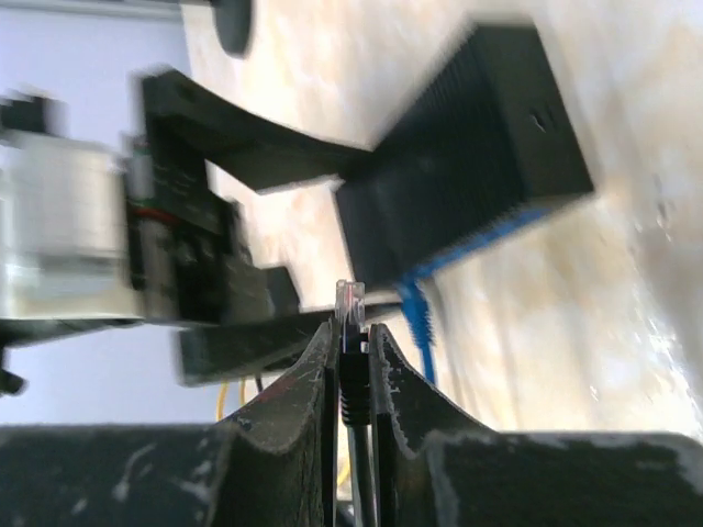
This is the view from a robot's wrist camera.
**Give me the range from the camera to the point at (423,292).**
Around 252 millimeters.

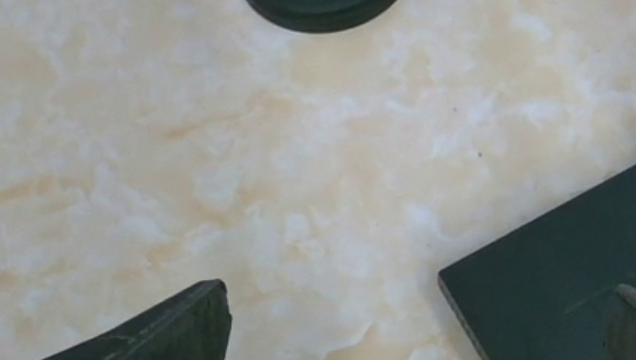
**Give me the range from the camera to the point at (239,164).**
Around 366 millimeters.

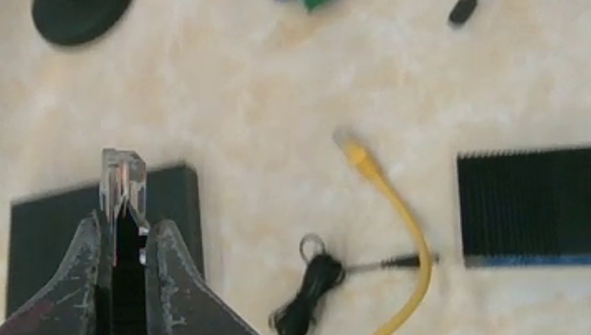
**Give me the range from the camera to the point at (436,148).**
Around 507 millimeters.

